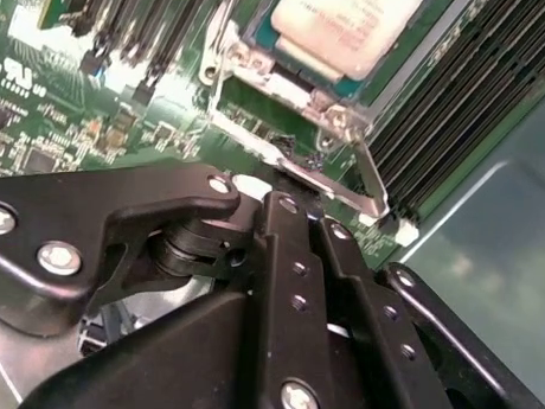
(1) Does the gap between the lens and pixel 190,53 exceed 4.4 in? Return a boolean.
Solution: True
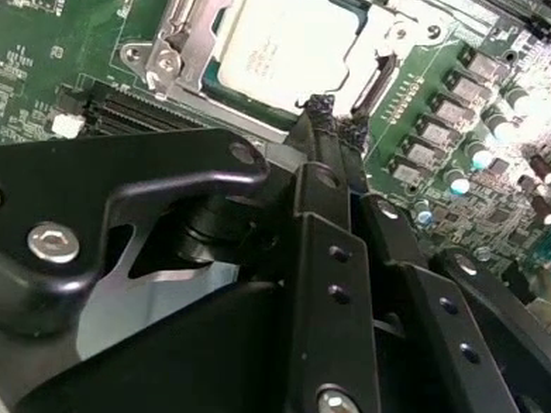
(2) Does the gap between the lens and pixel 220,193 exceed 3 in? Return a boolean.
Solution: True
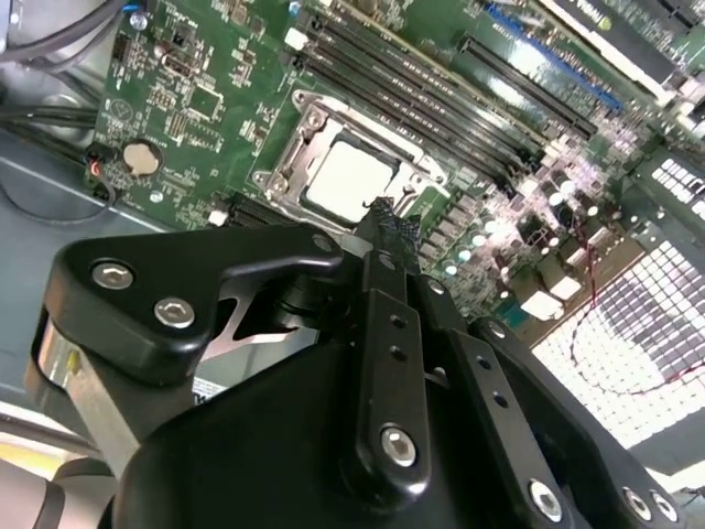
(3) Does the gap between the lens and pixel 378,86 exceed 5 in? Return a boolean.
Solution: True
